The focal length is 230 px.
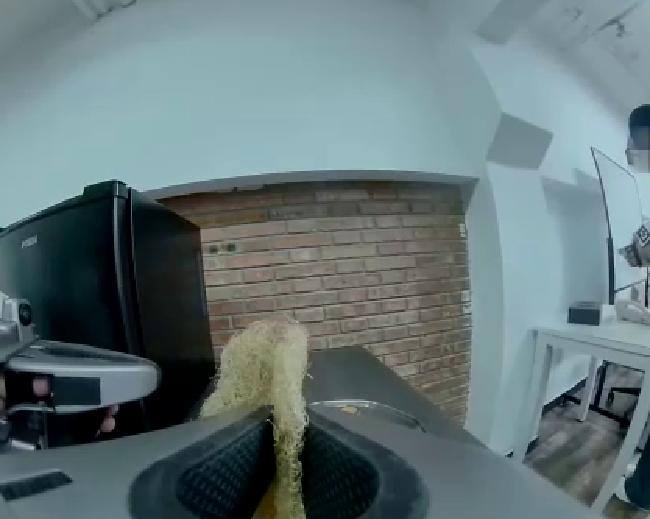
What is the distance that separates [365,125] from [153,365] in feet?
3.29

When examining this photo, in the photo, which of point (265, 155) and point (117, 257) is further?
point (265, 155)

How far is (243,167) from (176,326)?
22.66 inches

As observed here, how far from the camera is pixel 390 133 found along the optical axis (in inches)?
35.58

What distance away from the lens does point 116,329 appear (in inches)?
10.37

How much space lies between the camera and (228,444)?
0.189 feet

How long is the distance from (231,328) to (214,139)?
714 millimetres

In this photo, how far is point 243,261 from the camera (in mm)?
876

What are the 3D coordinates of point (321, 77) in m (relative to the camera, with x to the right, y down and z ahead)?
(0.011, -0.751, 0.864)

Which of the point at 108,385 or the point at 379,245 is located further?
the point at 379,245

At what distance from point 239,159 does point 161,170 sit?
0.941 feet

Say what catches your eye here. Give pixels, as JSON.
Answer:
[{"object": "lid", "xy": [362, 410]}, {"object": "scrubber", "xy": [270, 381]}]

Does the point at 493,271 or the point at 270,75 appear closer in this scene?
the point at 270,75

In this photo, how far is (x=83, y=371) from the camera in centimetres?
8.7

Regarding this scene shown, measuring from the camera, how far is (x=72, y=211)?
0.833 ft

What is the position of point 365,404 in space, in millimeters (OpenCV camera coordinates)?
(101, 325, 478)

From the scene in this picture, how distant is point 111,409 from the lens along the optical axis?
0.12 metres

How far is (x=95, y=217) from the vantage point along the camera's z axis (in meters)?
0.27
